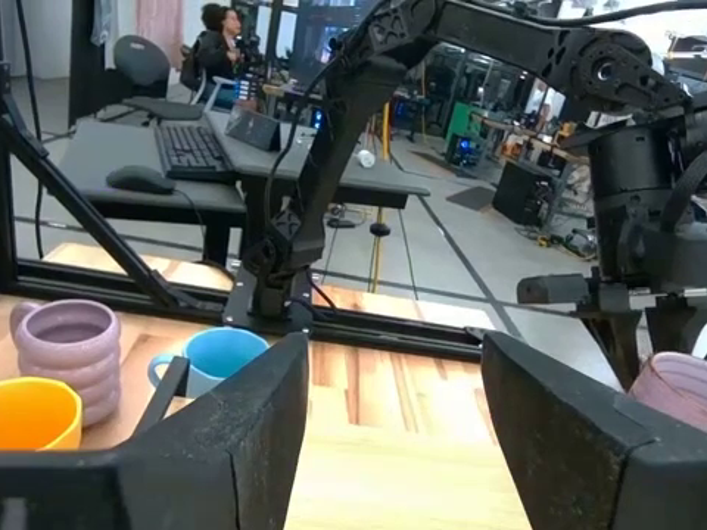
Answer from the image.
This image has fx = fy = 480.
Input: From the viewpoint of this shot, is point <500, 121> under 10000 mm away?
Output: yes
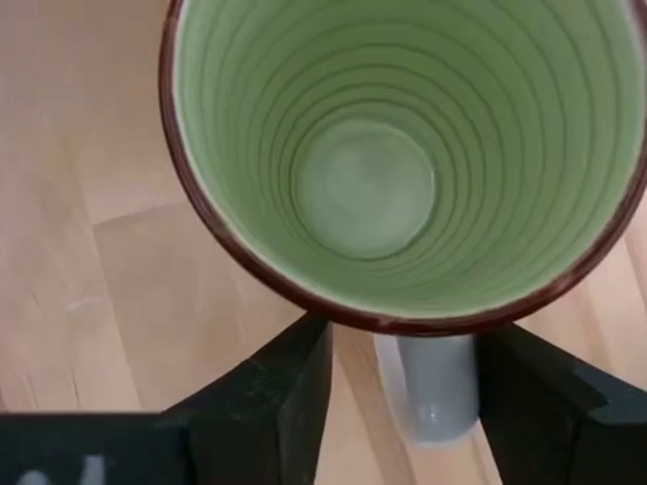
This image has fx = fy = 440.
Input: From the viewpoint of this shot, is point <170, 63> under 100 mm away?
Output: yes
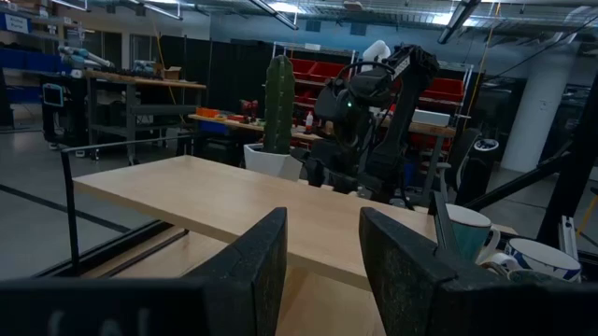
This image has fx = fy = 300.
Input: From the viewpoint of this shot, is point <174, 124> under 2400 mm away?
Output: no
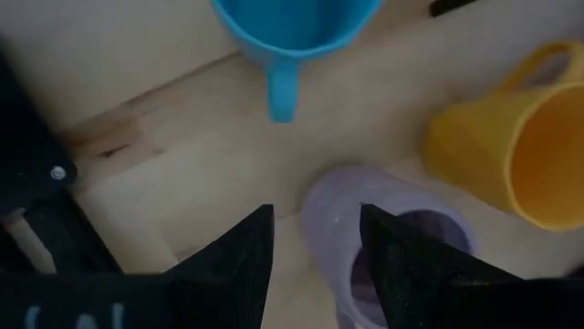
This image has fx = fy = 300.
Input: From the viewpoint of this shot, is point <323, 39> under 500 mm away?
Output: yes
